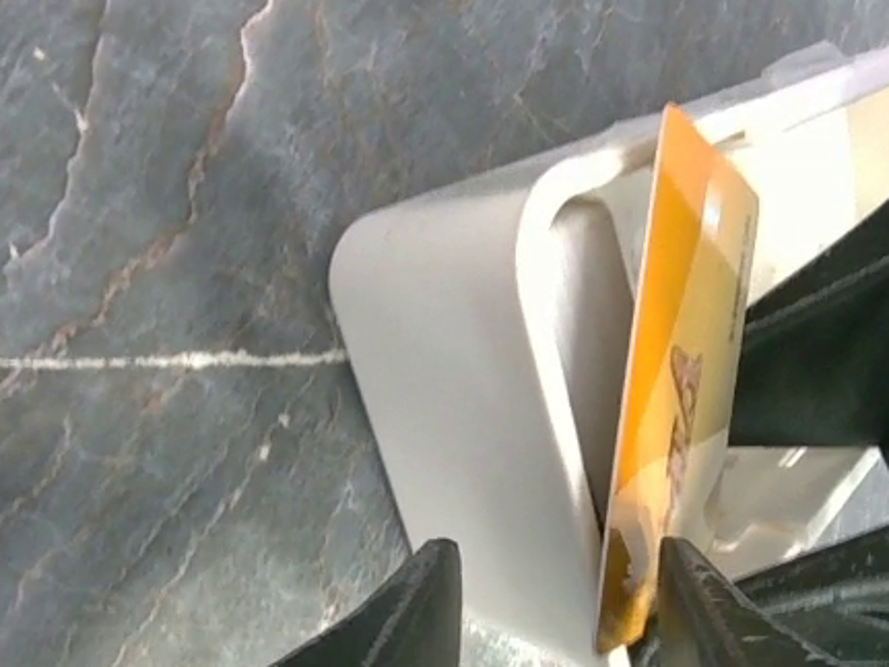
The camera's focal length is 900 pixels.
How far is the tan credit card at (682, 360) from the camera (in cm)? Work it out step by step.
Actual span ≈ 8.1 cm
Edge pixels: (645, 628), (712, 148)
Apparent span = √((712 − 645)² + (628 − 148)²) = 485 px
Distance = focal length × actual span ÷ apparent span = 900 × 8.1 ÷ 485 = 15.0 cm
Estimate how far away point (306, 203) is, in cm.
16.4
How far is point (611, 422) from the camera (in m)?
0.147
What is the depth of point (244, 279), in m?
0.156
